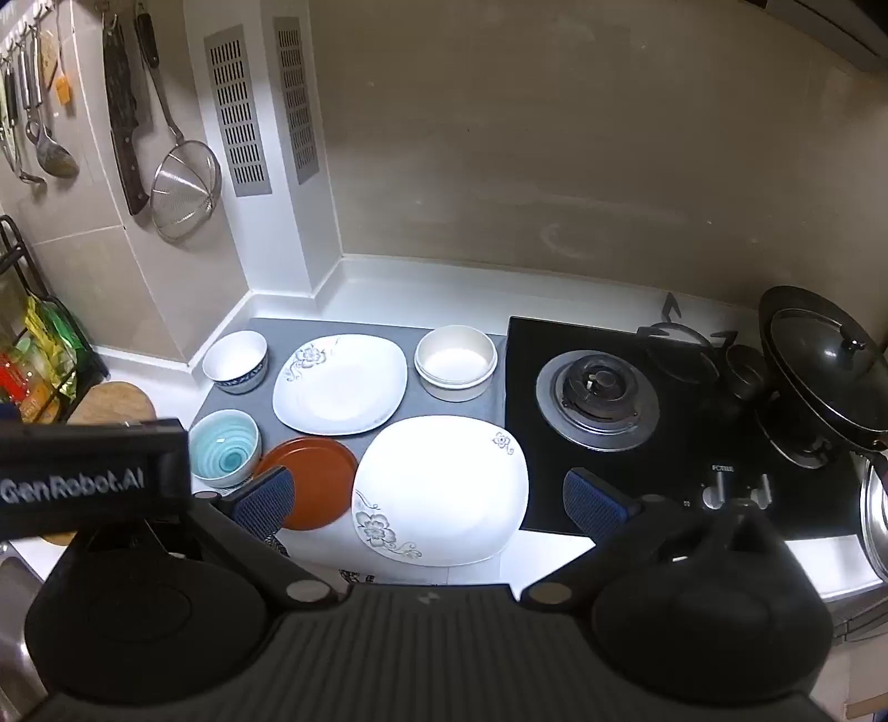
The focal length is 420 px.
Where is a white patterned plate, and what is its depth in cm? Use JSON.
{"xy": [439, 495], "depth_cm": 49.6}
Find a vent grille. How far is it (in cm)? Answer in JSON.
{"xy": [226, 99], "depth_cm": 47.3}
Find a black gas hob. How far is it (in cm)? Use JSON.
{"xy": [692, 450], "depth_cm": 54.4}
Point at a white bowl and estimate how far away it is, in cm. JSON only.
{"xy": [236, 362], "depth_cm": 62.4}
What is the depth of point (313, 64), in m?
0.54
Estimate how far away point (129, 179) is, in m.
0.39
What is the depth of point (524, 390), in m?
0.63
